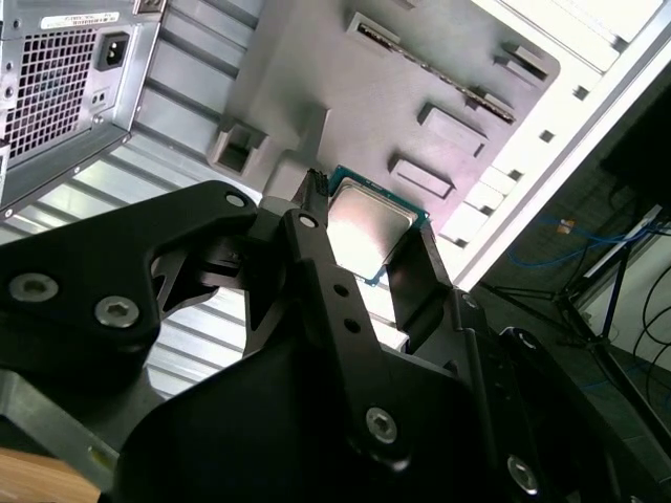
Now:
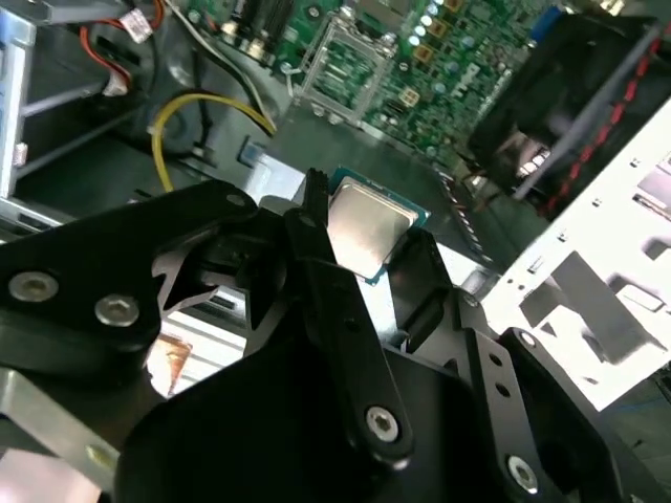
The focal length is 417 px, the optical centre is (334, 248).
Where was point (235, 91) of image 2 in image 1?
out of view
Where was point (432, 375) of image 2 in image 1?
on the gripper
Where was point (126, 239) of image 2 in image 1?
on the gripper
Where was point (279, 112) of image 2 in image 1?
out of view
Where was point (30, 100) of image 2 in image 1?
out of view
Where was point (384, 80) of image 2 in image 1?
out of view
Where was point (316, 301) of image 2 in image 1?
on the gripper
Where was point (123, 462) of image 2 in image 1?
on the gripper
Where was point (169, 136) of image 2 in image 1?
out of view
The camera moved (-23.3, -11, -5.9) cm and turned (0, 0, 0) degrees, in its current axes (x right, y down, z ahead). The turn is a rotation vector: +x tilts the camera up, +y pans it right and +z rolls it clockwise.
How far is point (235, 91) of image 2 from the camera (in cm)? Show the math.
In image 1: out of view, so can't triangulate
Depth ≈ 32.8 cm
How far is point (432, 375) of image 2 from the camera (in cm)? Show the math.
In image 1: it moves with the camera, so can't triangulate
Depth ≈ 8.9 cm
